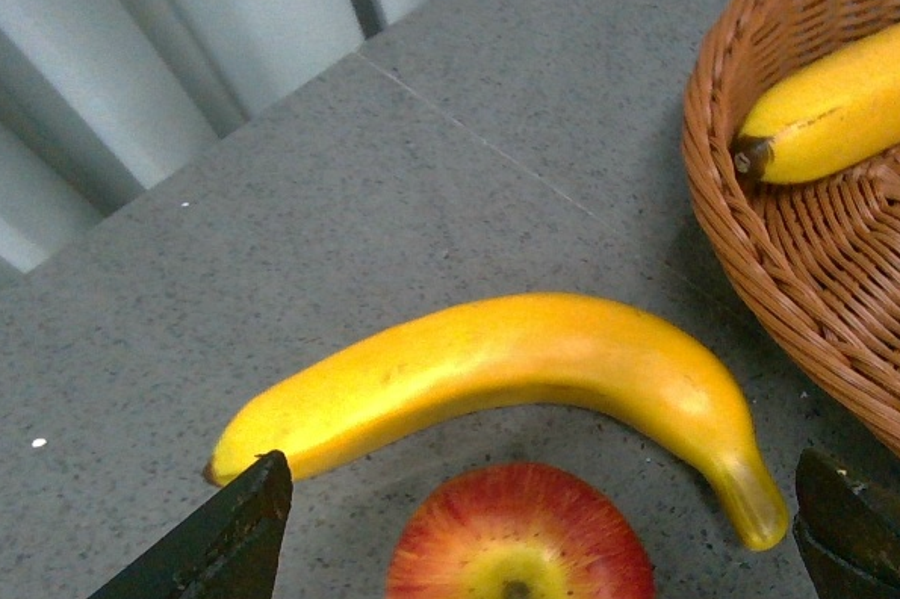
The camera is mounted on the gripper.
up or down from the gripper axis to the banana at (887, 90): up
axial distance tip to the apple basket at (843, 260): 130 millimetres
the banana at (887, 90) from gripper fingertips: 204 millimetres
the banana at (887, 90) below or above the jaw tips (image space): above
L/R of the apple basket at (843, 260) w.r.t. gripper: right
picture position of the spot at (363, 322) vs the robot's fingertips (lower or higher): higher
